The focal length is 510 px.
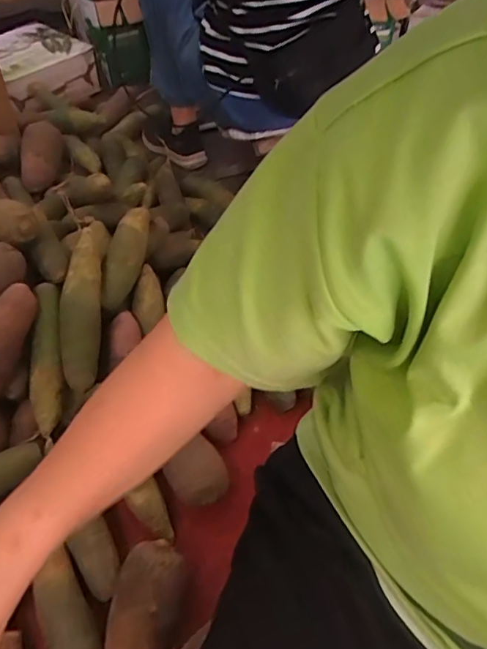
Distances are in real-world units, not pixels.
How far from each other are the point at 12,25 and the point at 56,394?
1.48 meters

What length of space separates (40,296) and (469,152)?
68.8 centimetres

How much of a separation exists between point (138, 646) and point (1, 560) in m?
0.35

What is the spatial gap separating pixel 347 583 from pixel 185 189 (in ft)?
3.53

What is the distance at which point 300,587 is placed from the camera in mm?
344

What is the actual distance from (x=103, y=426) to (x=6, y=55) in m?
1.55

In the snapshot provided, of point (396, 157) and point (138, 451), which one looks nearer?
point (396, 157)

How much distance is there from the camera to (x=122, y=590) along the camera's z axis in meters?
0.60

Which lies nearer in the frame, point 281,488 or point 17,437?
point 281,488

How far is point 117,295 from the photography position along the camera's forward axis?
0.81 meters

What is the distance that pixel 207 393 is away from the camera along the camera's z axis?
1.198 ft

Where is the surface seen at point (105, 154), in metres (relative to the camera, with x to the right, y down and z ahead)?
(-0.362, -0.444, 1.314)

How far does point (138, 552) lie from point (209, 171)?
979mm

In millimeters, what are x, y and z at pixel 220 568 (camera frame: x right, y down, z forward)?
(-32, 344, 733)

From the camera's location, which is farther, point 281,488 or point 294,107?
point 294,107

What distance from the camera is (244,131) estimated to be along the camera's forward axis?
1.07 meters

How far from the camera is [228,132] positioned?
109.1cm

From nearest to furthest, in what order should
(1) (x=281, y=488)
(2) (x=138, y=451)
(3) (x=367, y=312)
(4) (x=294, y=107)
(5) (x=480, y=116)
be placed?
(5) (x=480, y=116)
(3) (x=367, y=312)
(2) (x=138, y=451)
(1) (x=281, y=488)
(4) (x=294, y=107)

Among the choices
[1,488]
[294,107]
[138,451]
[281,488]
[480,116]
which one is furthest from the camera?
[294,107]

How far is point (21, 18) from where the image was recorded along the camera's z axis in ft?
5.34

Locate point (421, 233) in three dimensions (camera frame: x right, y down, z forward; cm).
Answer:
(6.9, -3.5, 19.6)

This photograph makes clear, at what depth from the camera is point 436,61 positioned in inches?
7.33

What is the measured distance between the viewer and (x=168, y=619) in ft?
1.97
